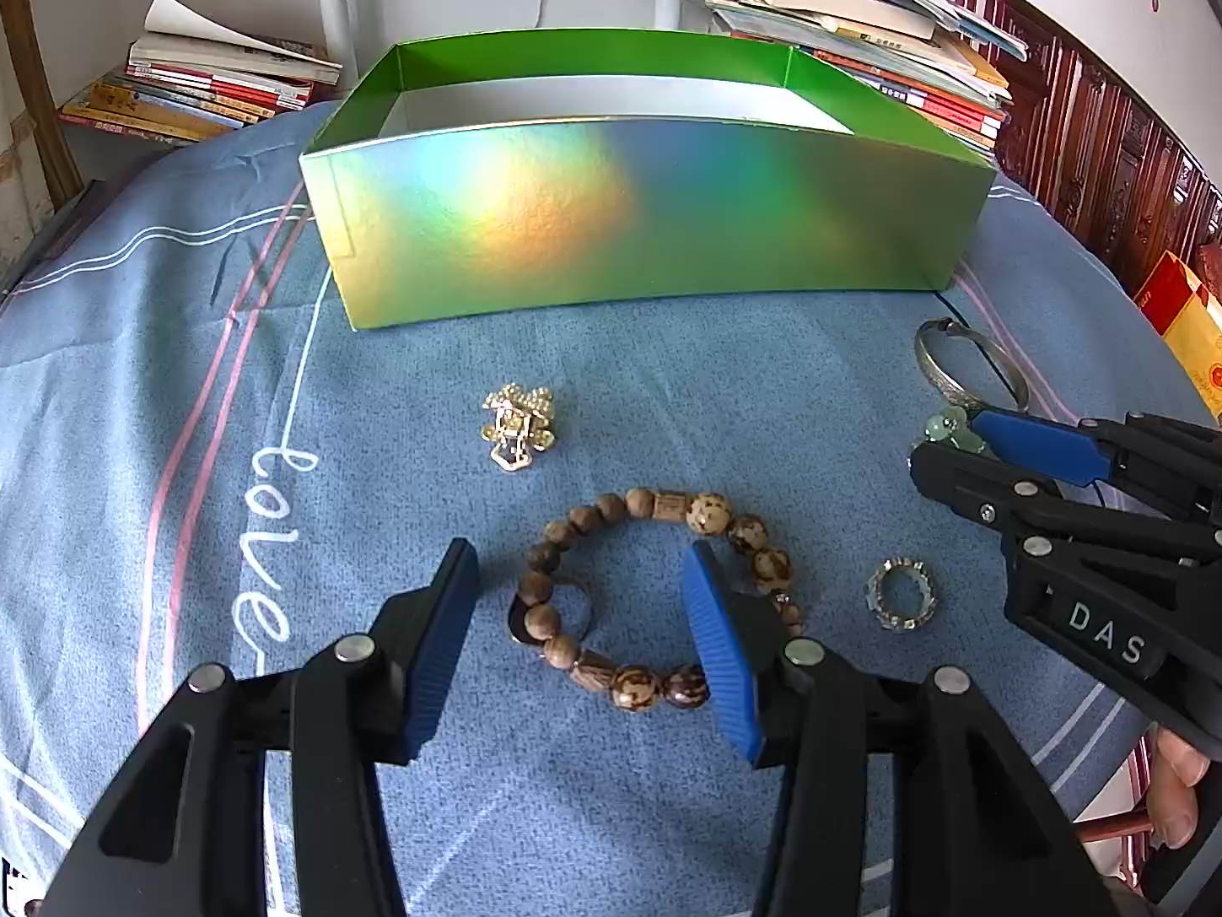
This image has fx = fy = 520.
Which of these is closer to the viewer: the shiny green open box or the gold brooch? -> gold brooch
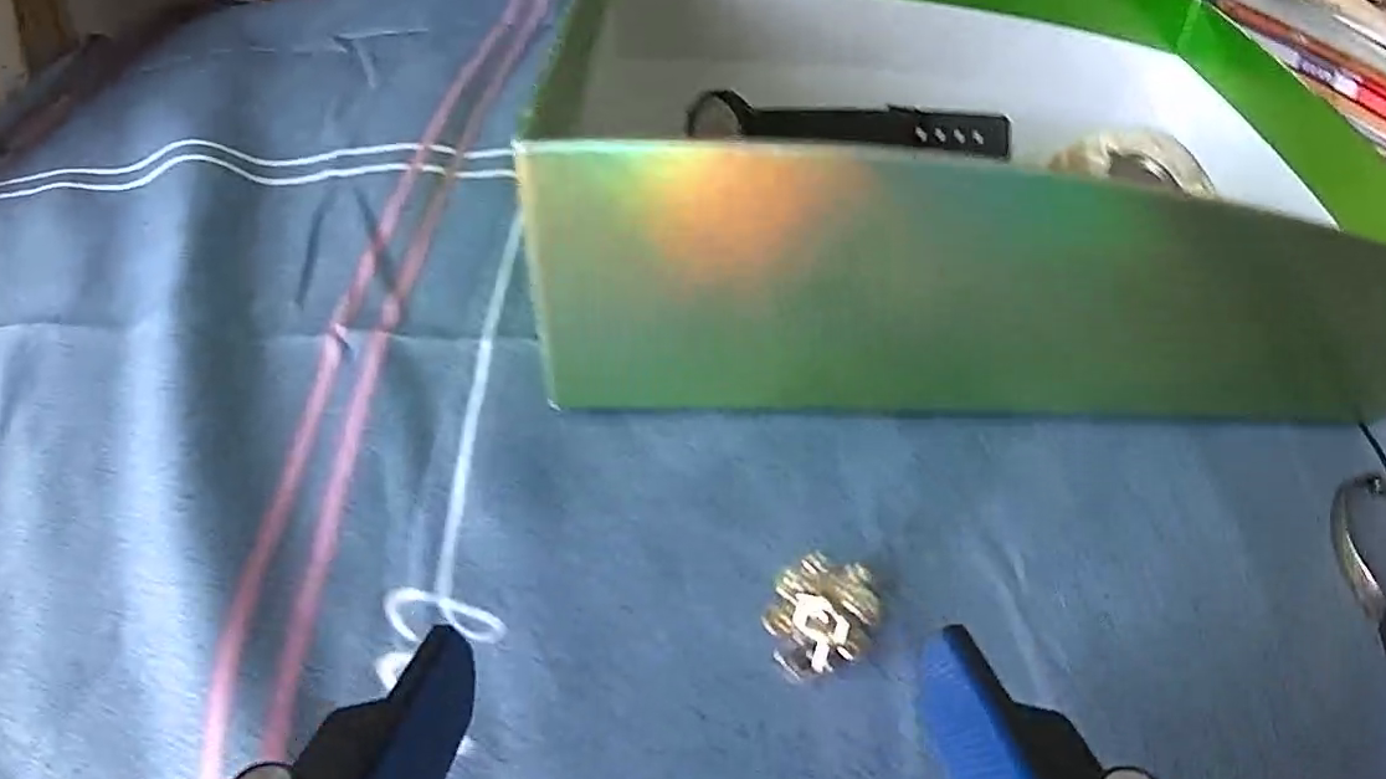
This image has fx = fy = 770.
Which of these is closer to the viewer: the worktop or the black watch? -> worktop
